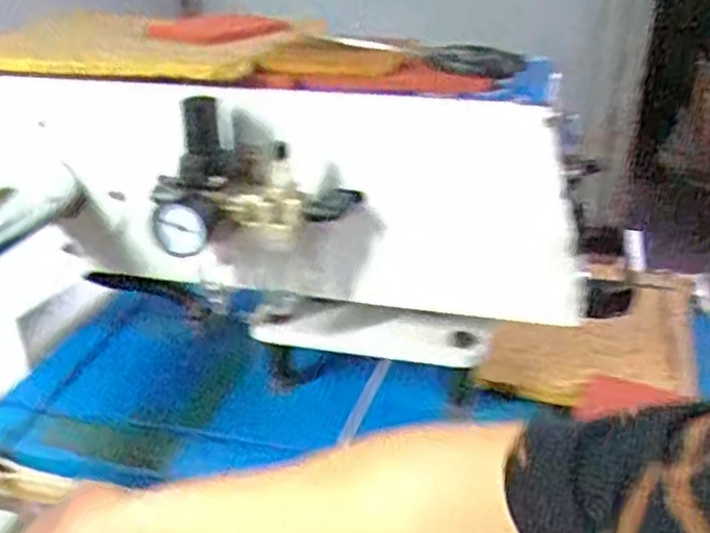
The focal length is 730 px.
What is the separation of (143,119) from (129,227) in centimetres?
10.0

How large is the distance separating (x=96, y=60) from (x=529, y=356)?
441mm

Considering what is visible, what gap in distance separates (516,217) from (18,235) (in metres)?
0.428

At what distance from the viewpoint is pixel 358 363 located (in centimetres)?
59.8

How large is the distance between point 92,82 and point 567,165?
34.7 cm

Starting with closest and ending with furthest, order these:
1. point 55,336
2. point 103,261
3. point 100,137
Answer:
1. point 100,137
2. point 103,261
3. point 55,336

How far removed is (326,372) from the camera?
2.008ft

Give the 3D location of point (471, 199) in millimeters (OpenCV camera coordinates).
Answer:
(90, -52, 568)

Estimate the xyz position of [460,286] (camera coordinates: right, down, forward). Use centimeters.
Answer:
(9.6, 1.8, 66.7)

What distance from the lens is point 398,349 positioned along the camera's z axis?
0.583 metres

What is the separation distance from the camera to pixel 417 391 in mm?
611

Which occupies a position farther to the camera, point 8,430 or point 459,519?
point 8,430

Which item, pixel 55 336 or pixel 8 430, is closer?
pixel 8 430

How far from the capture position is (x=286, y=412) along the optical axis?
0.644 m

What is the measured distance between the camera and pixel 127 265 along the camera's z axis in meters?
0.624

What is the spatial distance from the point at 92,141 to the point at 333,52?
198 mm

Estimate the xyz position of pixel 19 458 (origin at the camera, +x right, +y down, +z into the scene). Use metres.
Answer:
(-0.263, 0.150, 0.574)

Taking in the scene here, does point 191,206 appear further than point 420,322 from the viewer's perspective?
No

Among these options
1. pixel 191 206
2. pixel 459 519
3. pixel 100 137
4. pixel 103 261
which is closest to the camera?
pixel 459 519

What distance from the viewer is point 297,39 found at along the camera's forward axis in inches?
22.59

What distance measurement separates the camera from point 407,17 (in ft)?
2.002

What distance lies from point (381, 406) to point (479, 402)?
0.271ft

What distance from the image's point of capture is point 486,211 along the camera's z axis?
1.896 feet
